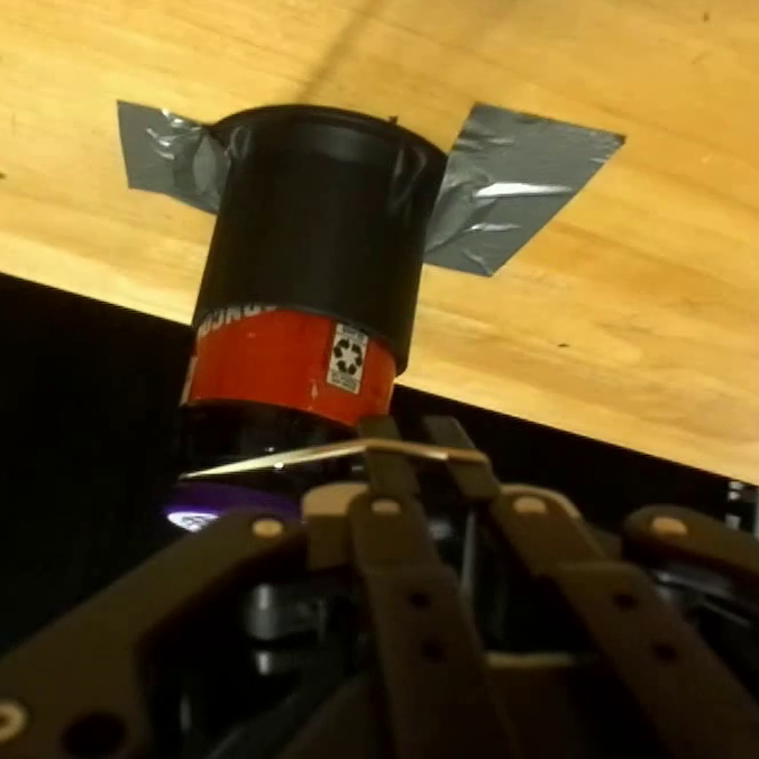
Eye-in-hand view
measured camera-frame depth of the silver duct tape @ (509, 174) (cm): 30.1
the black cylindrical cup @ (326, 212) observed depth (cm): 28.3
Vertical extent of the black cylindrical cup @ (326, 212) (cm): 6.4
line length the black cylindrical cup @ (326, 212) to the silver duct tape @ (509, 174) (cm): 7.2
